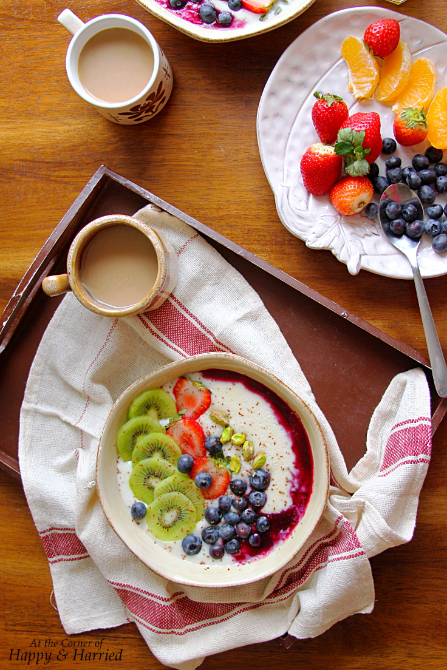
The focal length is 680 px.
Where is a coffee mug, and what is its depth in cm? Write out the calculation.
Location: (117, 268)
Edges: (45, 277), (176, 260)
Size in pixels = sqrt((176 - 45)**2 + (277 - 260)**2) = 132 px
Real size ~ 10.0 cm
Depth = focal length * real size / size in pixels = 680 * 10.0 / 132 = 51.5 cm
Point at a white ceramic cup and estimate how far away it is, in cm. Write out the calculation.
Location: (149, 92)
Edges: (64, 10), (156, 113)
Size in pixels = sqrt((156 - 64)**2 + (113 - 10)**2) = 138 px
Real size ~ 10.4 cm
Depth = focal length * real size / size in pixels = 680 * 10.4 / 138 = 51.2 cm
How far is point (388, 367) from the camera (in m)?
0.54
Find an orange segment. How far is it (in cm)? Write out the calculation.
Location: (394, 74)
Edges: (384, 104), (406, 42)
Size in pixels = sqrt((406 - 384)**2 + (104 - 42)**2) = 66 px
Real size ~ 5.0 cm
Depth = focal length * real size / size in pixels = 680 * 5.0 / 66 = 51.5 cm
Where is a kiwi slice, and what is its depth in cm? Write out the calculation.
Location: (184, 489)
Edges: (163, 480), (204, 504)
Size in pixels = sqrt((204 - 163)**2 + (504 - 480)**2) = 48 px
Real size ~ 3.7 cm
Depth = focal length * real size / size in pixels = 680 * 3.7 / 48 = 52.4 cm
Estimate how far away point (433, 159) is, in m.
0.52
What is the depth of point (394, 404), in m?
0.54
